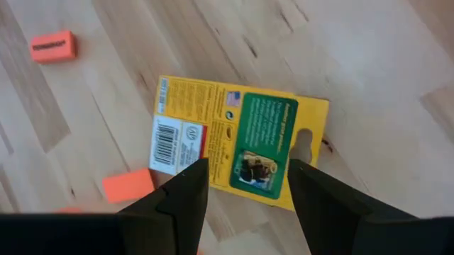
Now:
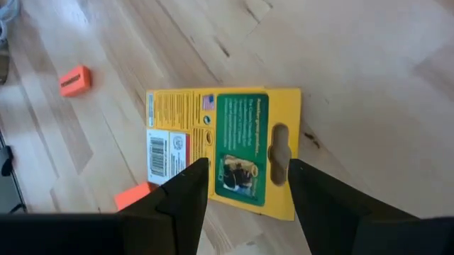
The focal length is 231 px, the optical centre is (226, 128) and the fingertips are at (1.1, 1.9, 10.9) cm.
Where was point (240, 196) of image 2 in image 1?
[256, 189]
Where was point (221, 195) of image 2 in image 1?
[235, 188]
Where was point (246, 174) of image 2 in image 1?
[265, 170]
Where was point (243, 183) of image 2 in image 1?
[260, 177]
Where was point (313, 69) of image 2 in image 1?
[340, 86]
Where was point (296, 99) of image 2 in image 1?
[324, 110]
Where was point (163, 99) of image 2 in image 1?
[180, 87]
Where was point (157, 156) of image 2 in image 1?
[164, 144]
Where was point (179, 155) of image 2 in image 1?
[192, 145]
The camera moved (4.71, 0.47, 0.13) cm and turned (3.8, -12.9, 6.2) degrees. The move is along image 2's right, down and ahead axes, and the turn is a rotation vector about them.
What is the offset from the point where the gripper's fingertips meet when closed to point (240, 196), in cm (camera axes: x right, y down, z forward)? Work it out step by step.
In image 1: (256, 189)
Lens distortion: small
With the camera's turn undone = (256, 189) rotated by (-3.8, 12.9, -6.2) degrees = (321, 203)
Shift in x = 321 - 240 = 81 px
Pixels from centre = 321 - 226 = 95 px
Depth = (focal length × move right - pixels from centre × move ahead) / shift = (231 × 4.71 - 95 × 0.13) / 81 = (1088.01 - 12.35) / 81 = 1075.66 / 81 = 13.3 cm
Right of the camera = (x - centre x) × depth / focal length = (240 - 226) × 13.3 / 231 = 0.8 cm
Down from the camera = (y - centre y) × depth / focal length = (196 - 128) × 13.3 / 231 = 3.9 cm
From the fingertips = (right, down, depth) - fingertips = (0.8, 3.9, 13.3) - (1.1, 1.9, 10.9) = (-0.3, 2.0, 2.4) cm
Would closing now pinch that exact spot? no
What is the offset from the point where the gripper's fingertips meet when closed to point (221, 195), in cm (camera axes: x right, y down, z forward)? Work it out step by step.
In image 1: (235, 188)
Lens distortion: small
With the camera's turn undone = (235, 188) rotated by (-3.8, 12.9, -6.2) degrees = (297, 203)
Shift in x = 297 - 221 = 76 px
Pixels from centre = 297 - 226 = 71 px
Depth = (focal length × move right - pixels from centre × move ahead) / shift = (231 × 4.71 - 71 × 0.13) / 76 = (1088.01 - 9.23) / 76 = 1078.78 / 76 = 14.2 cm
Right of the camera = (x - centre x) × depth / focal length = (221 - 226) × 14.2 / 231 = -0.3 cm
Down from the camera = (y - centre y) × depth / focal length = (195 - 128) × 14.2 / 231 = 4.1 cm
From the fingertips = (right, down, depth) - fingertips = (-0.3, 4.1, 14.2) - (1.1, 1.9, 10.9) = (-1.4, 2.2, 3.3) cm
Would closing now pinch that exact spot? no
